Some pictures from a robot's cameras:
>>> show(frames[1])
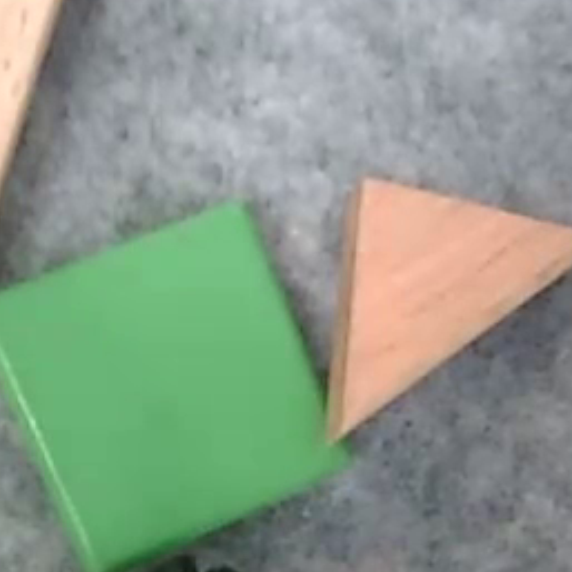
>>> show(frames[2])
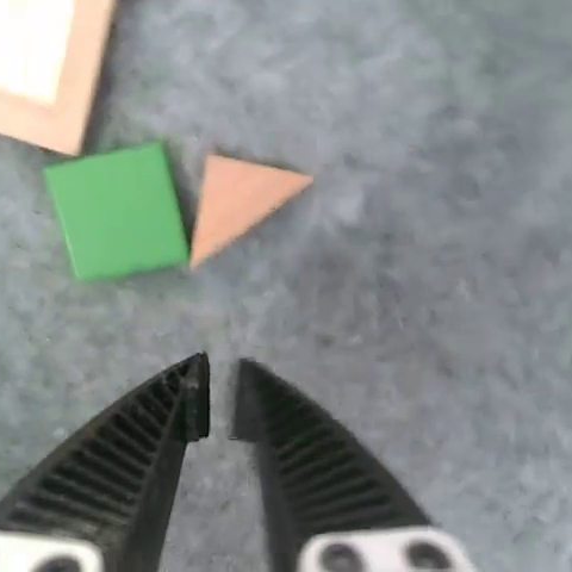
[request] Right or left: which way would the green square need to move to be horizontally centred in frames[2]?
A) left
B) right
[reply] B
